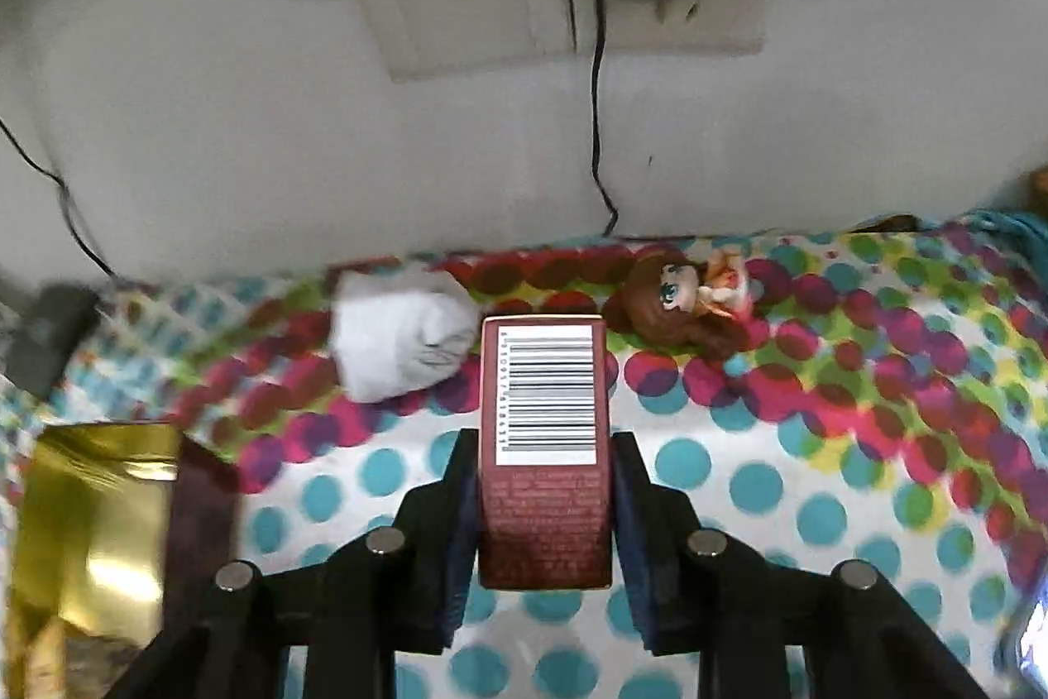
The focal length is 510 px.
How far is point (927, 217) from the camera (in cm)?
26.6
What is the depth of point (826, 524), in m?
0.178
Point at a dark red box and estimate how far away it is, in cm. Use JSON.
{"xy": [546, 523], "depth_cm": 9.5}
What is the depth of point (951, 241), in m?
0.257
